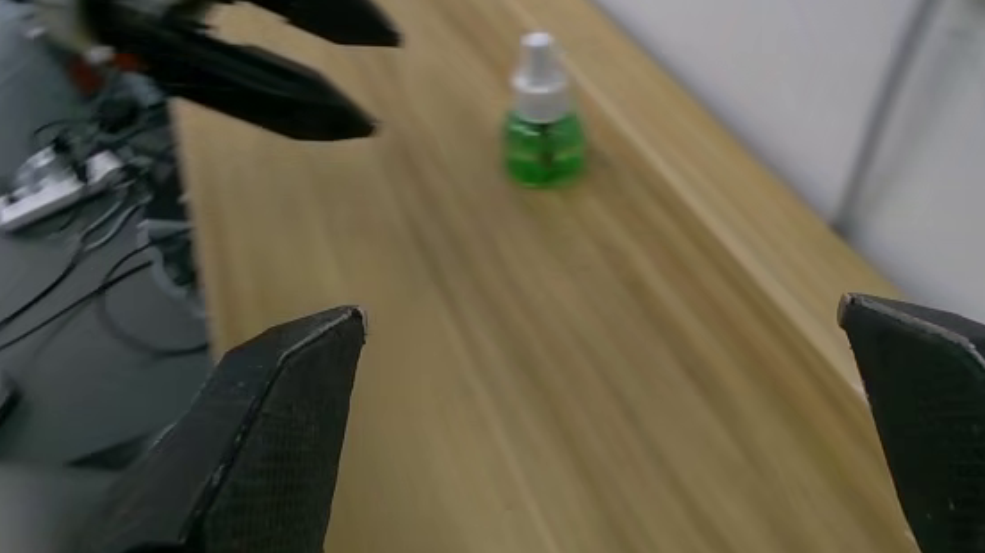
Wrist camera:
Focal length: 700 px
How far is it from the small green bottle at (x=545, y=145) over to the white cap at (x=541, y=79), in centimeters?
4 cm
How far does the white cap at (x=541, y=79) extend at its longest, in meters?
0.05 m
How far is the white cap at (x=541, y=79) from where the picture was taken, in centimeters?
39 cm
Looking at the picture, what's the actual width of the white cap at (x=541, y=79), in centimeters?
3 cm
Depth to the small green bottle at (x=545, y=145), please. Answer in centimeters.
40 cm
